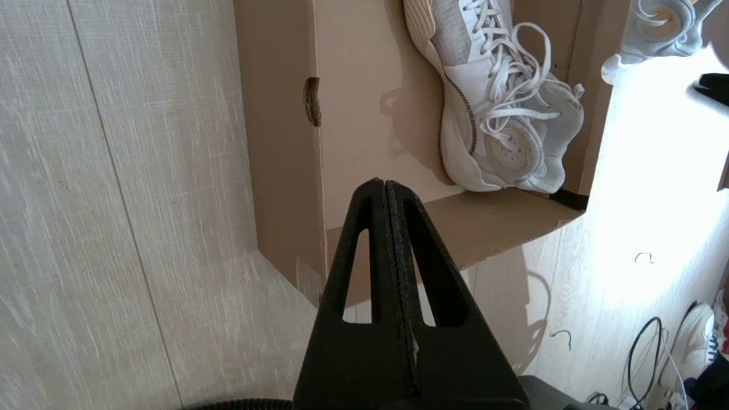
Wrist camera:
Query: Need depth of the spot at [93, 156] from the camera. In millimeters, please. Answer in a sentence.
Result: In this image, the depth of the spot at [93, 156] is roughly 291 millimeters.
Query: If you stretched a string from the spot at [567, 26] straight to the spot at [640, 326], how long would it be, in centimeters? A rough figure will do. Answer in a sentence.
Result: Taking depth into account, the spot at [567, 26] and the spot at [640, 326] are 82 centimeters apart.
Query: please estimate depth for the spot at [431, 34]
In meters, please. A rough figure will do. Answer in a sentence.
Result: Relative to the camera, the spot at [431, 34] sits at a depth of 0.38 meters.
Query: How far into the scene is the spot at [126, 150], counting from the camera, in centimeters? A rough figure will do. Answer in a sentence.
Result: The spot at [126, 150] appears at a camera distance of 30 centimeters.
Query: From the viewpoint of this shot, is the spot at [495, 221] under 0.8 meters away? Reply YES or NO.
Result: YES
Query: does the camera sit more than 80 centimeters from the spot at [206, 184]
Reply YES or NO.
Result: NO
